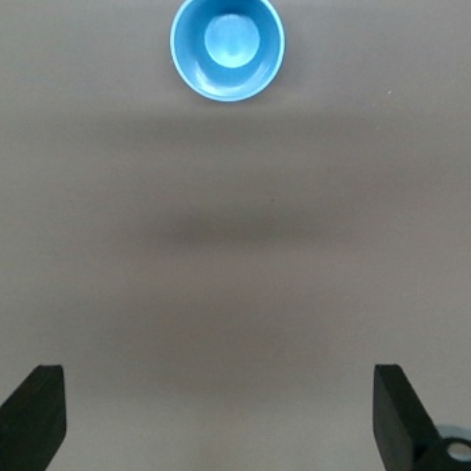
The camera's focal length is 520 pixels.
What's the approach distance from the fingertips to the blue cup? Give it in mm. Answer: Roughly 301 millimetres.
To point directly at the blue cup, which way does the arm need to shift in the wrist camera view, upward or downward? Answer: Direction: up.
